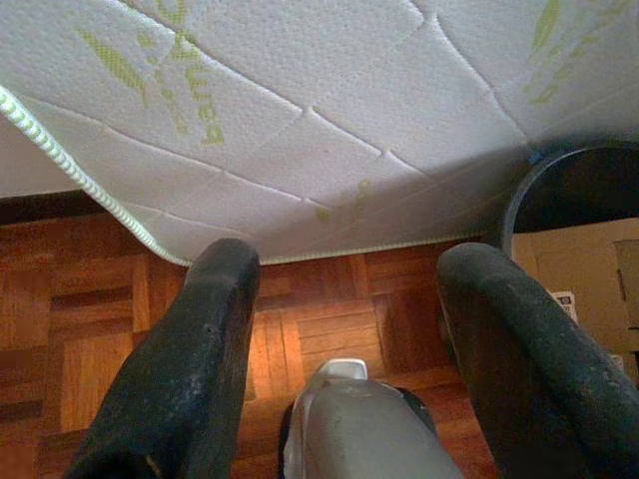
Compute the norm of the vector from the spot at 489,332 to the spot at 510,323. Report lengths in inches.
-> 0.3 in
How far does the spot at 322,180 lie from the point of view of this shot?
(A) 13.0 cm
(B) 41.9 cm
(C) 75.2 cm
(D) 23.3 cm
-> B
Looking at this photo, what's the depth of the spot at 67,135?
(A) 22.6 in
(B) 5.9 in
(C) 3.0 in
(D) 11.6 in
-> D
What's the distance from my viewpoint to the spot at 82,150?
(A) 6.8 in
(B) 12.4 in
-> B
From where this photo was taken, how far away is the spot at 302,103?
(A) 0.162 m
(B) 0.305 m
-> B
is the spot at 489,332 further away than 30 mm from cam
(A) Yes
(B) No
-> A
